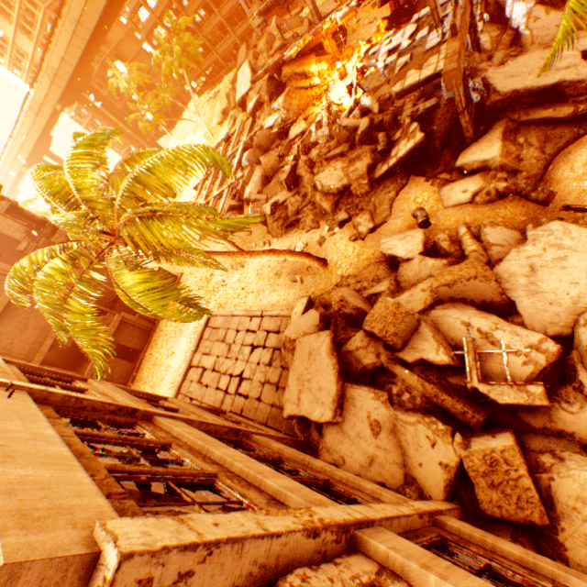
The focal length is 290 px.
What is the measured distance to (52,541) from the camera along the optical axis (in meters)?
1.55

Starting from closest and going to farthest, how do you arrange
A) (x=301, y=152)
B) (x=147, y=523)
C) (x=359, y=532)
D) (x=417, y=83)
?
(x=147, y=523) < (x=359, y=532) < (x=417, y=83) < (x=301, y=152)

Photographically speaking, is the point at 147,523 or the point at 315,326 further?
the point at 315,326

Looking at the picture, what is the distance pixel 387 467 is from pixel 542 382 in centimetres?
437

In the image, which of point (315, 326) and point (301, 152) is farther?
point (301, 152)

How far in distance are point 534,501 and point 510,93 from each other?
12492 millimetres

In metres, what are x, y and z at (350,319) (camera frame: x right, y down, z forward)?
(2.05, 0.93, 10.49)

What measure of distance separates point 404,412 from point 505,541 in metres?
3.35

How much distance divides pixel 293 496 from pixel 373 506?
1.23 metres

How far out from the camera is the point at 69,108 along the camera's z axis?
69812 millimetres

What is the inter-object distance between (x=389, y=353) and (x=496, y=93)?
10.4 metres

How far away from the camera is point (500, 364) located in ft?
23.1

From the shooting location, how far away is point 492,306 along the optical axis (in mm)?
8344

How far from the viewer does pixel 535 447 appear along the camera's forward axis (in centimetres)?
632

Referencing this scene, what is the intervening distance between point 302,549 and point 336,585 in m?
0.38

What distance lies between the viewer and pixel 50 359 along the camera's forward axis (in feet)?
86.6

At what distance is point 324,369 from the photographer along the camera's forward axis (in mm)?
9367

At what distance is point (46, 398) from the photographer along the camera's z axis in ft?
16.8

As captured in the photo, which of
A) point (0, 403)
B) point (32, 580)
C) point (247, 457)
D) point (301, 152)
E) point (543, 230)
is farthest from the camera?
point (301, 152)

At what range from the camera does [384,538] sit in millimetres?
3166

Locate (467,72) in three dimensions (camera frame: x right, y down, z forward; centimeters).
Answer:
(718, -912, 1213)

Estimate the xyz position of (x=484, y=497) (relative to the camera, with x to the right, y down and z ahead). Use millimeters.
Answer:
(3848, 4107, 5906)

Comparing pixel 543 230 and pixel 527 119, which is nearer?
pixel 543 230
